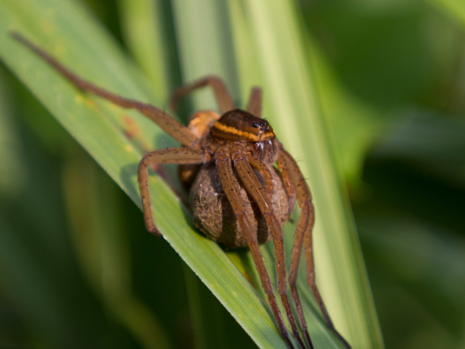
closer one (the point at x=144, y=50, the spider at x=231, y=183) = The spider at x=231, y=183.
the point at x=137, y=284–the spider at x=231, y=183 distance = 2.6 centimetres.
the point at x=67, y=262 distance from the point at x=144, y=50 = 3.3 centimetres.
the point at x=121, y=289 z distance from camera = 6.7 centimetres.
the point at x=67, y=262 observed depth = 7.3 centimetres.
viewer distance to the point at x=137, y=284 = 6.6 centimetres.
